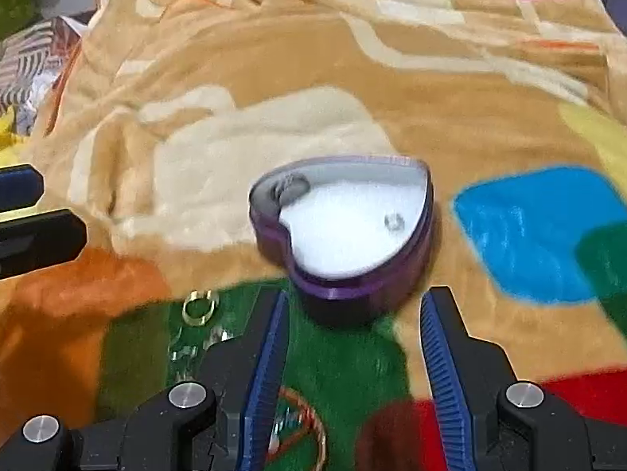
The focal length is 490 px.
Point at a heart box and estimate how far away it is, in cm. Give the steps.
Pixel: (355, 229)
Endpoints: (258, 248), (435, 233)
Size in pixels = sqrt((435 - 258)^2 + (248 - 233)^2) = 178 px
Real size ≈ 9.5 cm
Distance = focal length * real size / size in pixels = 490 * 9.5 / 178 = 26.2 cm
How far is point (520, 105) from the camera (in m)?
0.347
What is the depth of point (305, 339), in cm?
22.8
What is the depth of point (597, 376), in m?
0.184
